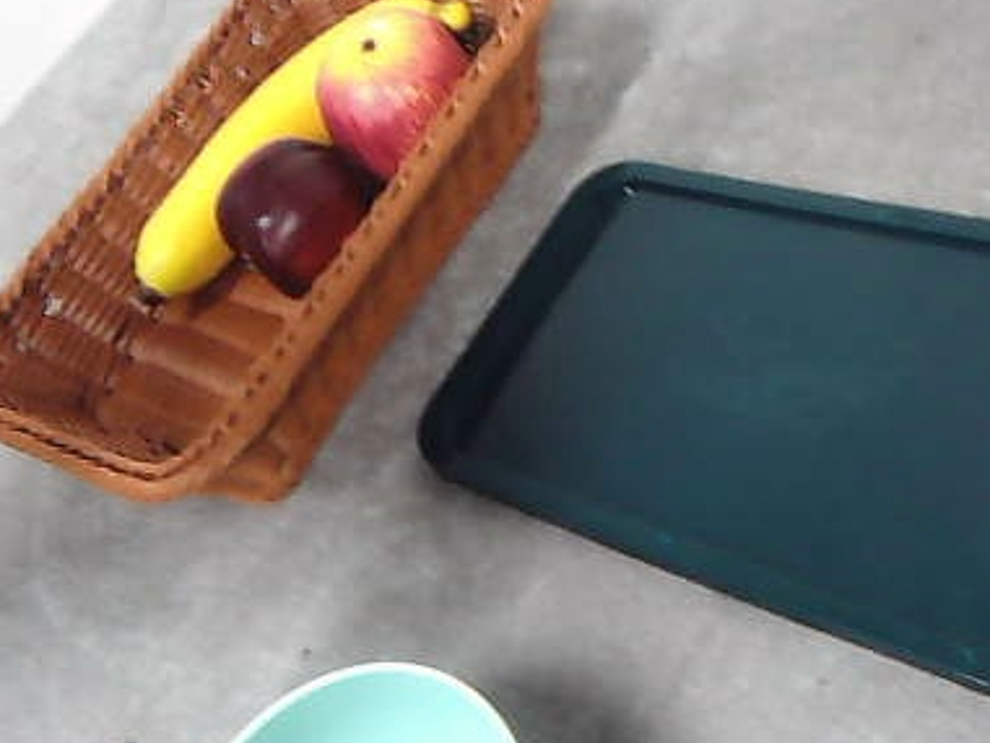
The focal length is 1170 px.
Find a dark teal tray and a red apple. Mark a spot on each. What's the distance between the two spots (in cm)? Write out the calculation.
Dark teal tray: at (900, 424), depth ≈ 39.5 cm
Red apple: at (396, 66), depth ≈ 49.4 cm
Difference across the image ≈ 24.3 cm
Depth difference = 49.4 − 39.5 = 9.9 cm
Straight-line distance = √(difference across the image² + depth difference²) = √(24.3² + 9.9²) = 26.2 cm
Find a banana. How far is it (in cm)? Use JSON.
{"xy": [183, 253], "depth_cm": 53.2}
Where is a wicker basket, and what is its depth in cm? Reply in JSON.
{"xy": [240, 403], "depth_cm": 43.7}
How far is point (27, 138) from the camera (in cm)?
75.1
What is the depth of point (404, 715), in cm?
37.1
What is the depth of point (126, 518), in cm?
52.5
